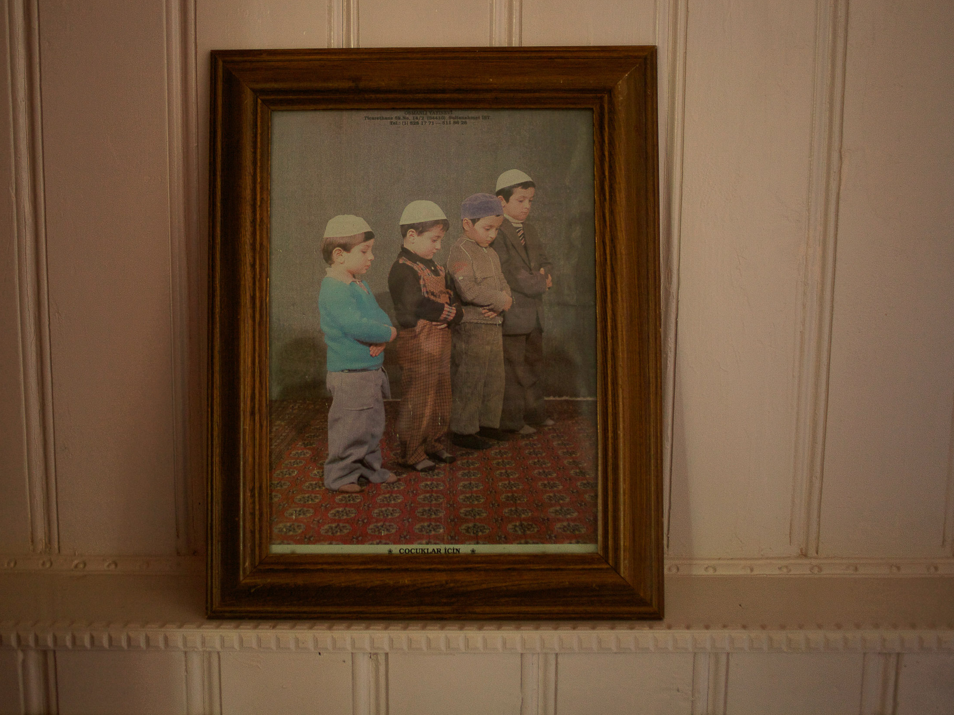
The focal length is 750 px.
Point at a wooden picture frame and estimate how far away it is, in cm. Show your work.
Position in the image: (614, 309)
Endpoints: (434, 51), (438, 617)
Size in the image = √((438 − 434)² + (617 − 51)²) = 566 px
Physical size ≈ 30.8 cm
Distance = focal length × physical size / size in the image = 750 × 30.8 / 566 = 40.8 cm
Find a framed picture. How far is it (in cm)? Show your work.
Position in the image: (434, 336)
Endpoints: (434, 51), (434, 617)
Size in the image = 617 − 51 = 566 px
Physical size ≈ 31.2 cm
Distance = focal length × physical size / size in the image = 750 × 31.2 / 566 = 41.3 cm
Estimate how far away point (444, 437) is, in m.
0.41
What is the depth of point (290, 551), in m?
0.41
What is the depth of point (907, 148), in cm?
41.9
